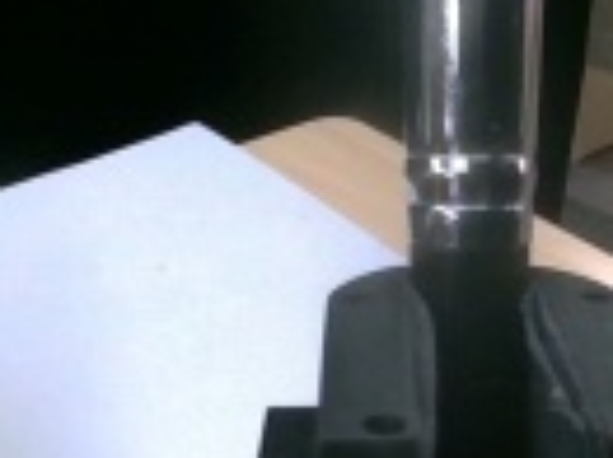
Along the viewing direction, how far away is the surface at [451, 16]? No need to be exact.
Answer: about 8 cm
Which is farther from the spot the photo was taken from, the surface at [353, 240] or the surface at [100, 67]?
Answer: the surface at [100, 67]
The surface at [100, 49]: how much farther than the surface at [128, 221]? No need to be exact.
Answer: about 39 cm
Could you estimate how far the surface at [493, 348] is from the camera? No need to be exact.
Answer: about 9 cm
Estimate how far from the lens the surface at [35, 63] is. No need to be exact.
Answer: about 88 cm
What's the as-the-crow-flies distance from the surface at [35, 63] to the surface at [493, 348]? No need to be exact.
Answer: about 84 cm
